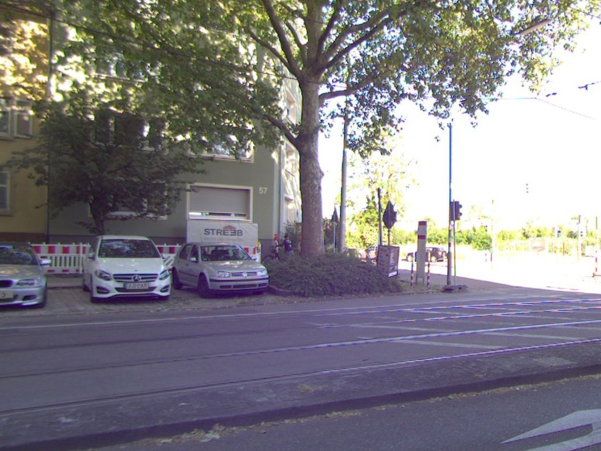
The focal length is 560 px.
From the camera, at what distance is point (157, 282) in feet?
47.8

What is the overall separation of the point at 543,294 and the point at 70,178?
16.5m

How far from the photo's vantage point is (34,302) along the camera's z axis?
533 inches

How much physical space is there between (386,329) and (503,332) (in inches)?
71.0

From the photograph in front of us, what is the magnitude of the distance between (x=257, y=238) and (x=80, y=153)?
7433 mm

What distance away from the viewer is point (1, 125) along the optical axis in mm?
25459

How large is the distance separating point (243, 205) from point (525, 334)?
22.0 metres

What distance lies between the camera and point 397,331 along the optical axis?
8577 millimetres

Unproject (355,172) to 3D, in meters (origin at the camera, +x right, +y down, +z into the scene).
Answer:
(6.01, -5.54, 60.46)

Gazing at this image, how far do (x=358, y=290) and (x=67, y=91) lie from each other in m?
16.4

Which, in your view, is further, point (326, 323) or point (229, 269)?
point (229, 269)

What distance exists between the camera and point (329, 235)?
32.7 metres

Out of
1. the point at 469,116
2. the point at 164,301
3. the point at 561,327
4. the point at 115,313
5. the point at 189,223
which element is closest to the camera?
the point at 561,327

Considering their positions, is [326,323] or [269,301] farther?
[269,301]

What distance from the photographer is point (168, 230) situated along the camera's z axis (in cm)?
2740

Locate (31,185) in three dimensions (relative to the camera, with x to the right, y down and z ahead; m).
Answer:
(-10.89, -1.57, 25.69)

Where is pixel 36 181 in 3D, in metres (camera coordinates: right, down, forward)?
(-10.72, -1.73, 25.71)

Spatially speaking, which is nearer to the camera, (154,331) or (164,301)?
(154,331)

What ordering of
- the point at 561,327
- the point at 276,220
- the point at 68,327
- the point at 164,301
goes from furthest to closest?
the point at 276,220 > the point at 164,301 > the point at 68,327 > the point at 561,327

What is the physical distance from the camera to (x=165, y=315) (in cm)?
1055

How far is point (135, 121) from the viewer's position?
2319 centimetres

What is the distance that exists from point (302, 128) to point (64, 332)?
12002mm

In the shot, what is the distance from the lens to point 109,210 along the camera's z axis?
26399 millimetres
